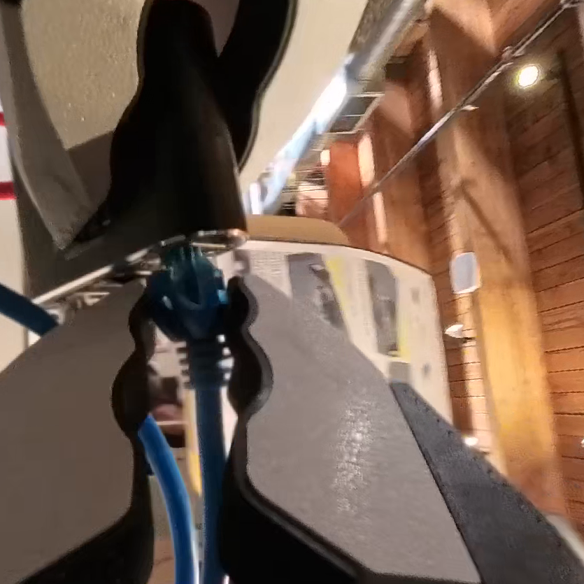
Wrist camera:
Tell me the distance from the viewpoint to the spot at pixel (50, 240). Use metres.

Roughly 0.13 metres.

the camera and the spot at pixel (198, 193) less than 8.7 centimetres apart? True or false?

false

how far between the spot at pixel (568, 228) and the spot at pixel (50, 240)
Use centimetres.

Somewhere around 392 centimetres.

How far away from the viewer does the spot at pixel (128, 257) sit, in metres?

Looks like 0.12 metres.

